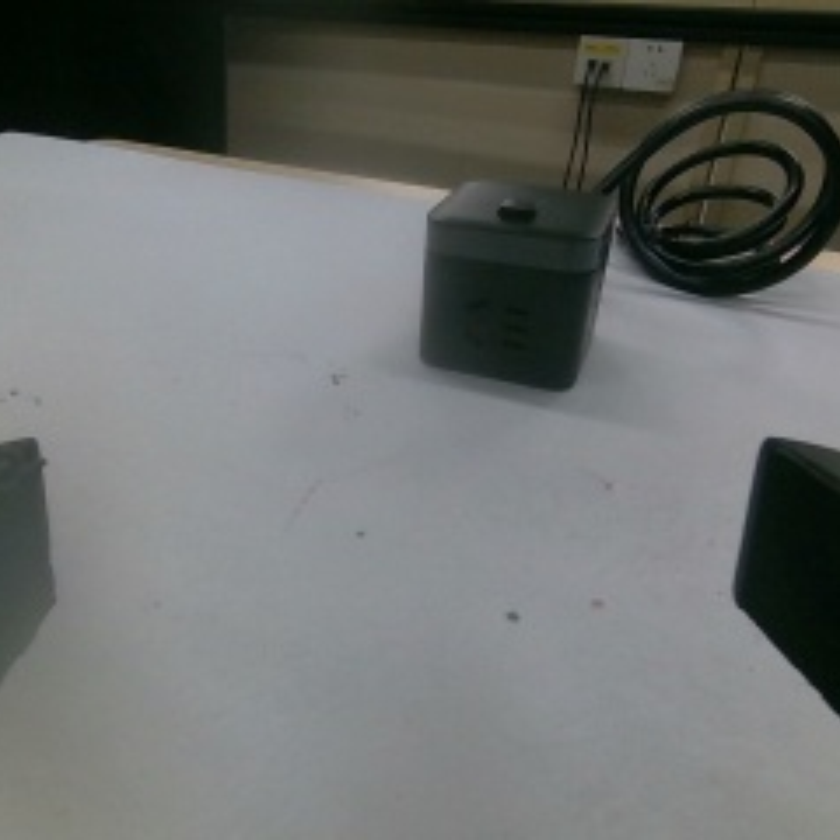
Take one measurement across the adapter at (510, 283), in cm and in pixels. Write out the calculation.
Actual size: about 5.8 cm
Opposite edges: (425, 273), (595, 294)
Apparent size = sqrt((595 - 425)^2 + (294 - 273)^2) = 171 px
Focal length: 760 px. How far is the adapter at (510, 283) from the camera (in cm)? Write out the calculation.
Distance from the camera = focal length * actual size / apparent size = 760 * 5.8 / 171 = 25.8 cm
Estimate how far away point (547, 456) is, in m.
0.236
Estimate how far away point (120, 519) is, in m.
0.212
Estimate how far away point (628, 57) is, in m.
1.324
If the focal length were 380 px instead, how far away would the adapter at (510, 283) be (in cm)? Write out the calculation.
Distance from the camera = focal length * actual size / apparent size = 380 * 5.8 / 171 = 12.9 cm
